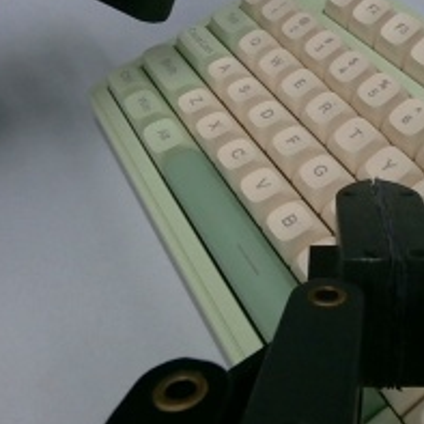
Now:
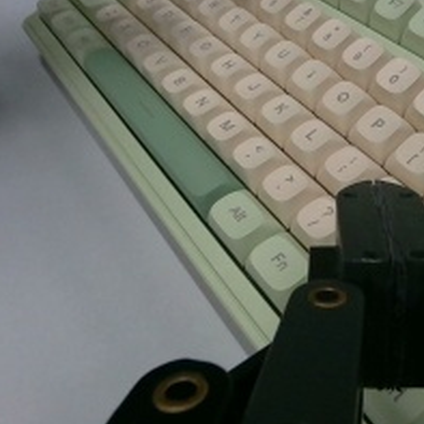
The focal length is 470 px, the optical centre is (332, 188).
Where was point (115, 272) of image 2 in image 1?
out of view
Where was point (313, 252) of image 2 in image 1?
on the gripper
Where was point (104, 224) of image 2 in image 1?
hidden
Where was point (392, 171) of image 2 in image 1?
out of view
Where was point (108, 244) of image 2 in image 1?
out of view
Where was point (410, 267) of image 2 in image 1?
on the gripper
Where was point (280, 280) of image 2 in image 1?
out of view
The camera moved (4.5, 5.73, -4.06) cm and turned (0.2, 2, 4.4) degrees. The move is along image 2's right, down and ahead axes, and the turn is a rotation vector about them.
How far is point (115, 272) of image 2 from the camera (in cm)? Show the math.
Match in image 1: out of view, so can't triangulate
Depth: about 18.0 cm
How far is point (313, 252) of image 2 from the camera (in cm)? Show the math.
Match in image 1: it moves with the camera, so can't triangulate
Depth: about 8.9 cm
